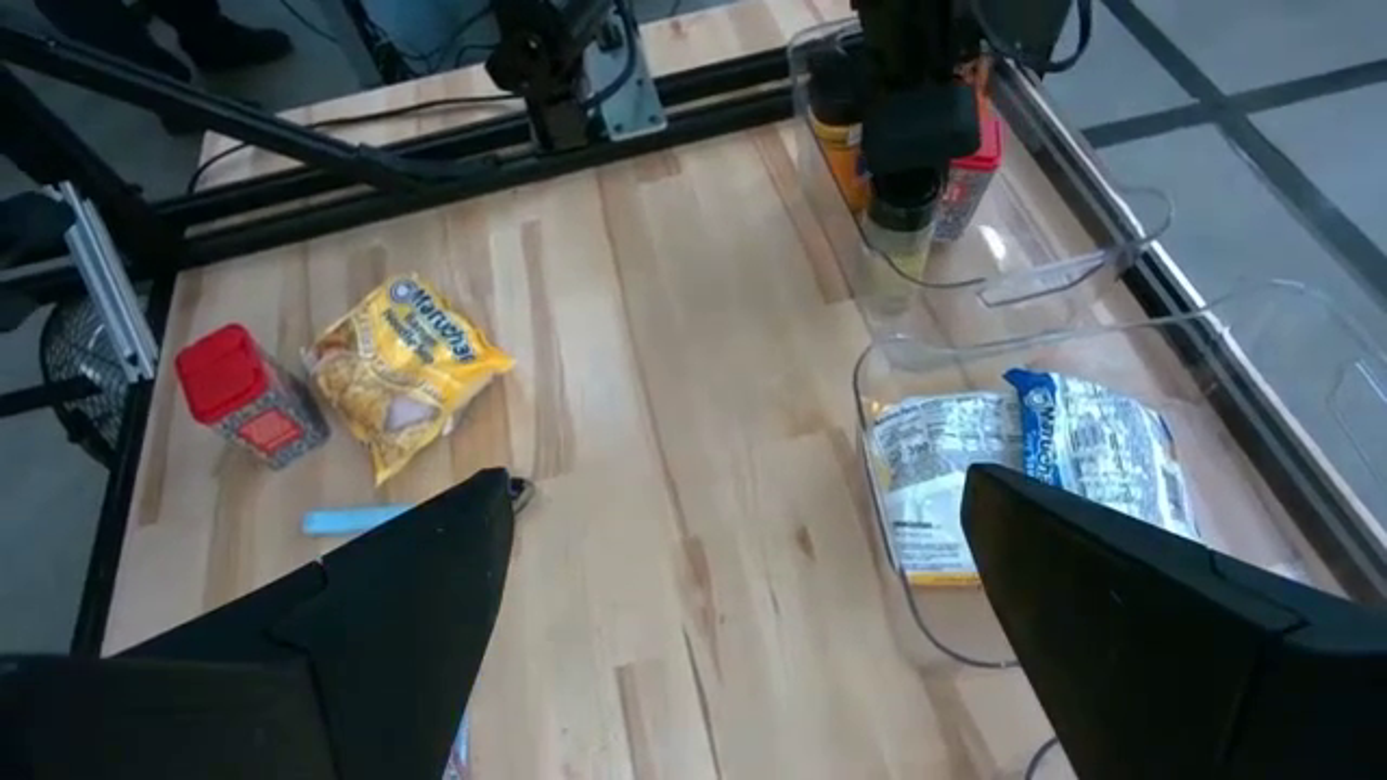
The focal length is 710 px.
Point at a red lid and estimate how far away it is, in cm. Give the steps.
Pixel: (219, 365)
Edge pixels: (186, 391), (259, 354)
Span in pixels = sqrt((259 - 186)**2 + (391 - 354)**2) = 82 px
Real span ~ 4.8 cm
Distance from the camera = focal length * real span / span in pixels = 710 * 4.8 / 82 = 41.6 cm
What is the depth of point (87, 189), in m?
0.518
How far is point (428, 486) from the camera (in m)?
0.474
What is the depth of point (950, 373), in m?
0.475
